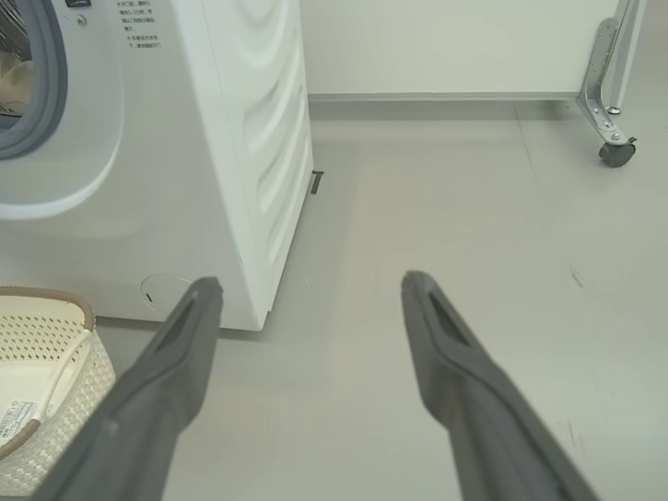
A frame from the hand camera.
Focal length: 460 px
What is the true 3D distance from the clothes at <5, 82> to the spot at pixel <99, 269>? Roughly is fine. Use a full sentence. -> The distance of the clothes at <5, 82> from the spot at pixel <99, 269> is about 27 cm.
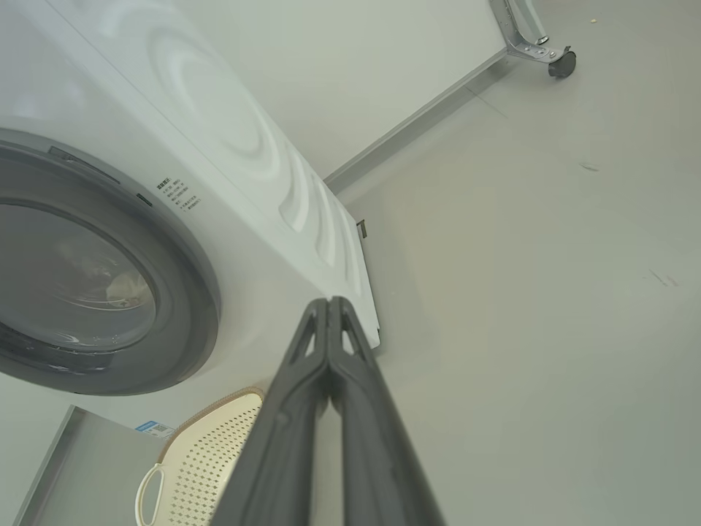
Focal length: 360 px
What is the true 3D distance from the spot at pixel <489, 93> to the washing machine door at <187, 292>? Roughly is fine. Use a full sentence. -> The distance of the spot at pixel <489, 93> from the washing machine door at <187, 292> is about 99 cm.
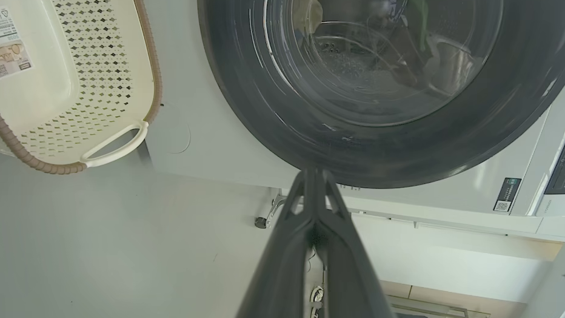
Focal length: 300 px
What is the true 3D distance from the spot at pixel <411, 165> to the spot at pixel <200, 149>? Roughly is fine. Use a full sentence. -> The distance of the spot at pixel <411, 165> from the spot at pixel <200, 149> is about 36 cm.
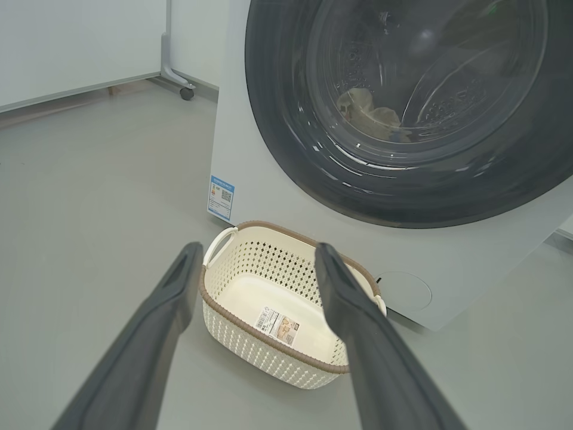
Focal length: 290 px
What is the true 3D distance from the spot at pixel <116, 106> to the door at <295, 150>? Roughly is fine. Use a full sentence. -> The distance of the spot at pixel <116, 106> from the door at <295, 150> is about 104 cm.
